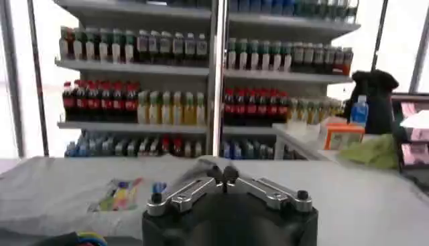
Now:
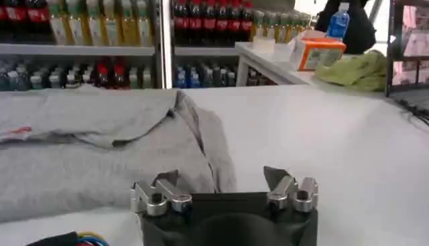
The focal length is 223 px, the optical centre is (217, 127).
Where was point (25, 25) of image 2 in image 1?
[121, 111]
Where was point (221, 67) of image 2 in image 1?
[261, 144]
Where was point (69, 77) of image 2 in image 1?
[141, 147]
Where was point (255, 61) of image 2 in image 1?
[289, 140]
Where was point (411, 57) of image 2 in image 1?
[418, 142]
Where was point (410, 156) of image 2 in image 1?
[404, 219]
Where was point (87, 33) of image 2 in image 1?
[160, 116]
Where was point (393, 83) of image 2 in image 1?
[406, 163]
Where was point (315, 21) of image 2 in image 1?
[345, 105]
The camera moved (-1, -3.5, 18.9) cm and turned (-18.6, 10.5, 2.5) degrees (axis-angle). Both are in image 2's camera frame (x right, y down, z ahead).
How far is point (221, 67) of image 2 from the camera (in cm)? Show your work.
In image 1: (261, 144)
Lens distortion: small
Corrected for the turn = (261, 144) rotated by (18.6, -10.5, -2.5) degrees = (219, 70)
Shift in y = 70 - 67 = 3 px, too small to triangulate
Depth: about 136.6 cm
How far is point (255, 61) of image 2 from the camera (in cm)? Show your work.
In image 1: (289, 140)
Lens distortion: small
Corrected for the turn = (289, 140) rotated by (18.6, -10.5, -2.5) degrees = (246, 65)
Shift in x = 246 - 255 = -9 px, too small to triangulate
Depth: about 94.7 cm
